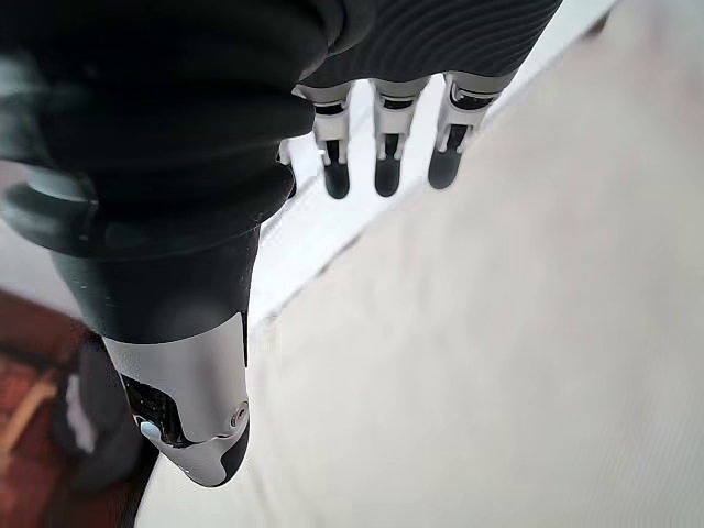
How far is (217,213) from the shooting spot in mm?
54

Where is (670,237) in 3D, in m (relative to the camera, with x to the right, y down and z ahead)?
(0.217, -0.028, 0.223)

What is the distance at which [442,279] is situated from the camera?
1.101ft

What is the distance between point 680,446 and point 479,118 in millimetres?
220

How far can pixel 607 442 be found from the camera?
0.214m

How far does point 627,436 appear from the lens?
20.9 centimetres

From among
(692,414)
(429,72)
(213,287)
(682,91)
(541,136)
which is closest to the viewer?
(213,287)

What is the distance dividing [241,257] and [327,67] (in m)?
0.058

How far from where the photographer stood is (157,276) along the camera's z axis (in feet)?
0.183

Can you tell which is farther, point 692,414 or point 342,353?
point 342,353

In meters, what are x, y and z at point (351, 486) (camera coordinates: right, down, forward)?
(0.015, 0.198, 0.332)

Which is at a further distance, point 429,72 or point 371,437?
point 371,437

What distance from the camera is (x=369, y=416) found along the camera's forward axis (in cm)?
33.7

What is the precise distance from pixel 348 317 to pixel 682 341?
27.6 cm

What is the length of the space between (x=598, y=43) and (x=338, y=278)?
0.365 m

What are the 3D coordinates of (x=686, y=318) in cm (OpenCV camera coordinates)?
(20.8, 2.3, 20.3)

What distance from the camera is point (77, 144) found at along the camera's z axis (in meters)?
0.043

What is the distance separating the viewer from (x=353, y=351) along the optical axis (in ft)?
1.232

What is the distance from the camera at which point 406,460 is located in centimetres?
30.0

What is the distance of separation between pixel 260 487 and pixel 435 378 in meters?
0.269

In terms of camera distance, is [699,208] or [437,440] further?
[437,440]

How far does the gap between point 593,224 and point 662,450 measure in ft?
0.505

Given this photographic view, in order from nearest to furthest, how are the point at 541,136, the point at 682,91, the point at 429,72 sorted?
the point at 429,72 → the point at 682,91 → the point at 541,136
